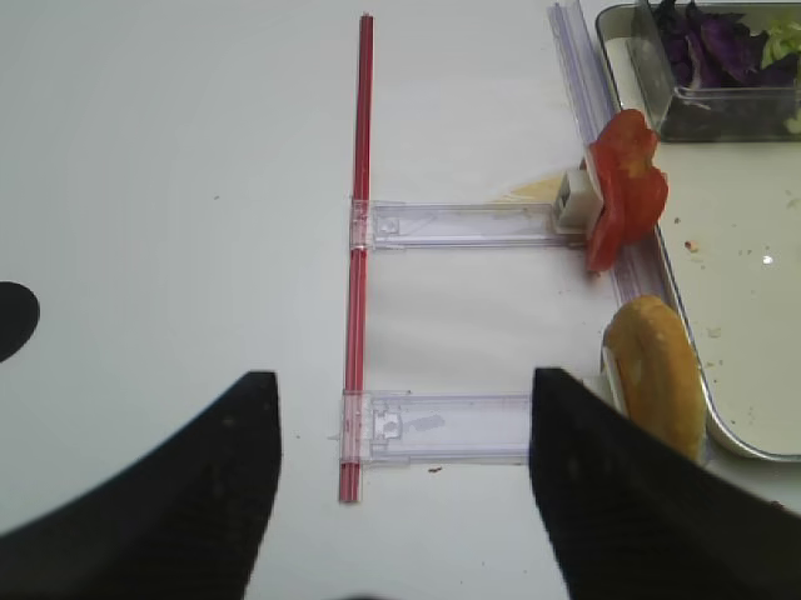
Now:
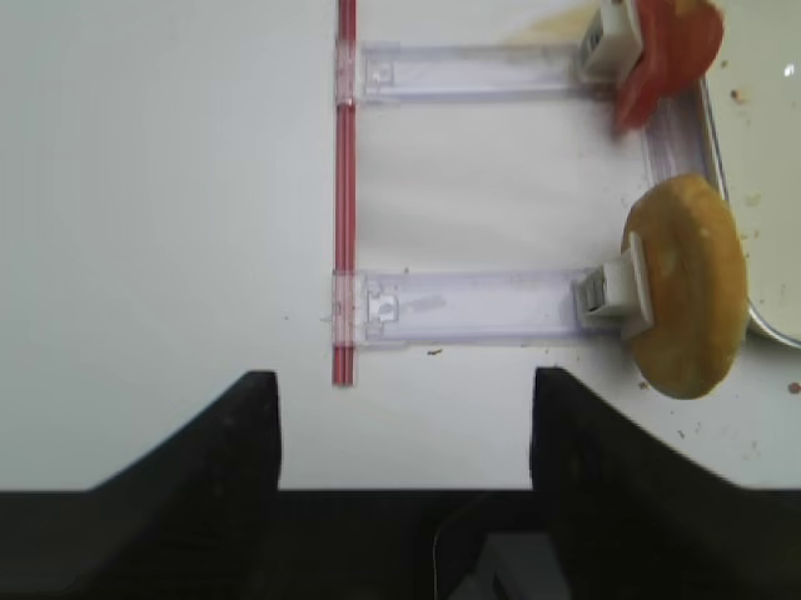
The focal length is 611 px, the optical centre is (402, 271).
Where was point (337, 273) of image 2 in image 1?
[346, 393]
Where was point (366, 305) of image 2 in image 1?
[372, 423]
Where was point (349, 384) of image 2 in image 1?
[355, 500]
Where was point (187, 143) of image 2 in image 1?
[219, 283]
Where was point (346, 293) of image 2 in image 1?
[353, 411]
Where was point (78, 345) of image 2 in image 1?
[103, 461]
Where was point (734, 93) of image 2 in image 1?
[687, 243]
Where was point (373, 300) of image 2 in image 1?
[379, 418]
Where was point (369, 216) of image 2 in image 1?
[376, 344]
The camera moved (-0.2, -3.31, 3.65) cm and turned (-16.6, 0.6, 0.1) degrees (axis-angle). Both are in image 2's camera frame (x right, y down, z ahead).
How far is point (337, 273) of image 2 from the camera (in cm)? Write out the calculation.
Same point in image 1: (346, 393)
Lens distortion: small
Corrected for the turn = (346, 393) rotated by (16.6, -0.6, -0.1) degrees = (340, 214)
Disparity in y = 214 - 273 = -59 px
Pixels from centre = 214 - 271 = -57 px
Depth = (focal length * move down - pixels from centre * move ahead) / disparity = (611 * (-3.31) - (-57) * 3.65) / (-59) = (-2022.41 - (-208.05)) / (-59) = -1814.36 / (-59) = 30.8 cm
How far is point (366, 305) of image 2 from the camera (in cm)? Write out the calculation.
Same point in image 1: (372, 423)
Lens distortion: small
Corrected for the turn = (372, 423) rotated by (16.6, -0.6, -0.1) degrees = (367, 243)
Disparity in y = 243 - 305 = -62 px
Pixels from centre = 243 - 271 = -28 px
Depth = (focal length * move down - pixels from centre * move ahead) / disparity = (611 * (-3.31) - (-28) * 3.65) / (-62) = (-2022.41 - (-102.2)) / (-62) = -1920.21 / (-62) = 31.0 cm
